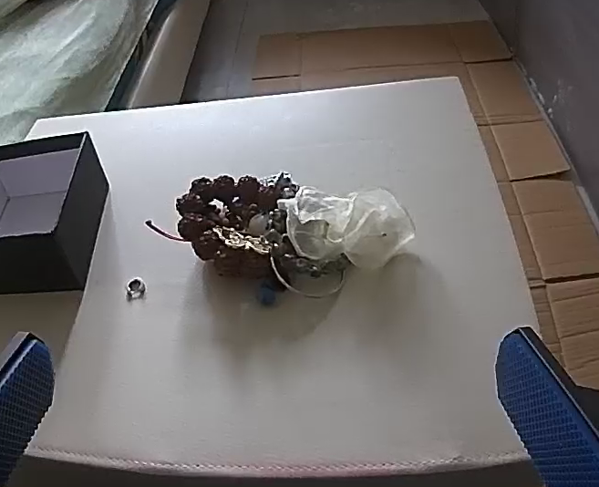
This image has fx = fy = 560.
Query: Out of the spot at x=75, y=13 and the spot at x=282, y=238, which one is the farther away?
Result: the spot at x=75, y=13
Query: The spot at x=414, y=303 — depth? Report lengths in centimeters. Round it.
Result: approx. 34 cm
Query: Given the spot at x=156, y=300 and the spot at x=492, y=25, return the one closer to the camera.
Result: the spot at x=156, y=300
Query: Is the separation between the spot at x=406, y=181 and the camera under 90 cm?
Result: yes
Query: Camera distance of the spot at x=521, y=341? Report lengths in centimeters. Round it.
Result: approx. 11 cm
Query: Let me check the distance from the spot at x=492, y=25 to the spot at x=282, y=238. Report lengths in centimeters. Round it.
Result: approx. 136 cm
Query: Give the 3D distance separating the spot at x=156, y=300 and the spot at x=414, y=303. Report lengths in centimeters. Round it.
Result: approx. 17 cm
